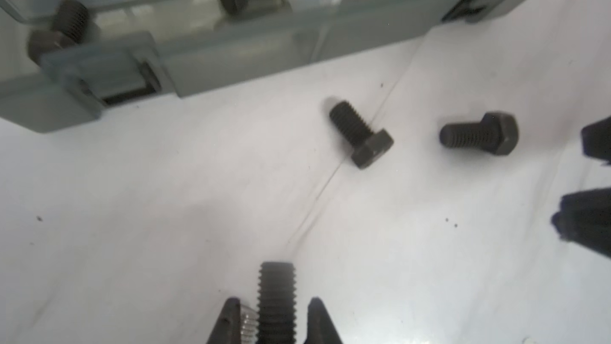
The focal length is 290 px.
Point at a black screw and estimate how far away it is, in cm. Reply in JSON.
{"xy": [371, 144], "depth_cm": 14.2}
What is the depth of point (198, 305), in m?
0.136
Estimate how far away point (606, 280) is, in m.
0.164
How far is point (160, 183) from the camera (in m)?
0.146
